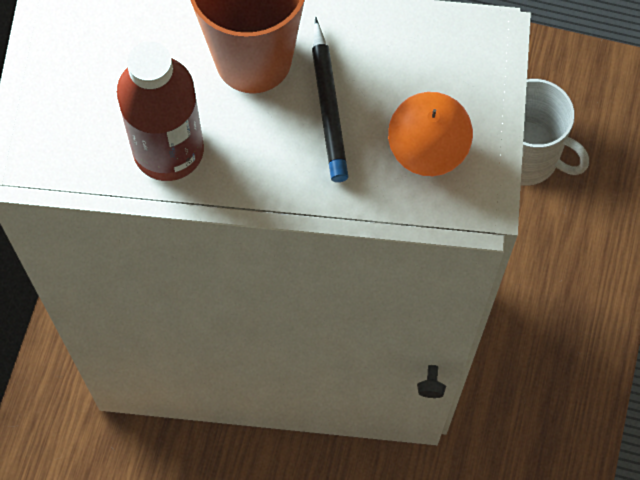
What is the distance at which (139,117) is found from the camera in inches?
39.89

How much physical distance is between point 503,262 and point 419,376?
0.29 meters

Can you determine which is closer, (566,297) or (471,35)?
(471,35)

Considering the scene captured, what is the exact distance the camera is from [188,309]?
4.239 feet

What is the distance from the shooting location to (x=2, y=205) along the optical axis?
110.4 cm

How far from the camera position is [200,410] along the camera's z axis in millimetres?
1624

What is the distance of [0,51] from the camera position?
2016 millimetres

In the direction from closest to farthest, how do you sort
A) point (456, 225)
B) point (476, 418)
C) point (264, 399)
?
point (456, 225) < point (264, 399) < point (476, 418)

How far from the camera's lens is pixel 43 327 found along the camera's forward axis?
1.71 metres

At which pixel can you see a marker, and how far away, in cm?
(329, 107), 111.4 cm

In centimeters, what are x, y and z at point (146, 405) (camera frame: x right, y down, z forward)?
(-19.5, 18.6, 162.8)

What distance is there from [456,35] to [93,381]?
62.0 centimetres

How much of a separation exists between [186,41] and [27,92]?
131mm

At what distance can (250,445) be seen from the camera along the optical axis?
166.2 cm

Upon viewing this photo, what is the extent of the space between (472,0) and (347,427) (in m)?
1.41

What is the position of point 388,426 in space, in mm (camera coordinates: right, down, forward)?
(76, 207, 1603)

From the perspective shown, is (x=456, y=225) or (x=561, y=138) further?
(x=561, y=138)

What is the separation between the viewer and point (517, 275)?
1740 mm
